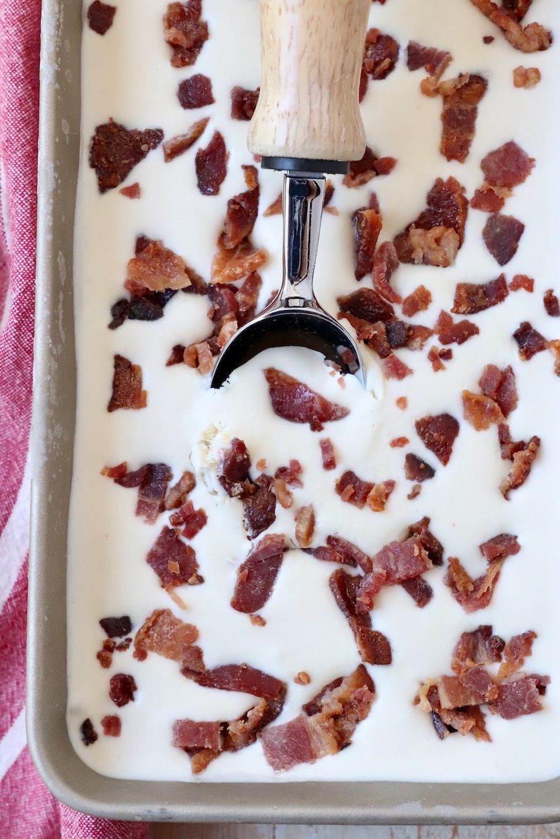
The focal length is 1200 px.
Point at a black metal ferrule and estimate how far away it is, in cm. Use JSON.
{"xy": [306, 165], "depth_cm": 31.4}
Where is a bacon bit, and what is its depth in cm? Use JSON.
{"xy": [320, 724], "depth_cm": 34.2}
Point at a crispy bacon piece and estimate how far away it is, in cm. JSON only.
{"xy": [359, 619], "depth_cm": 34.7}
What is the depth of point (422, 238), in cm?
34.7
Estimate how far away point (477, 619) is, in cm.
34.9
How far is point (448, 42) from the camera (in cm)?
34.8
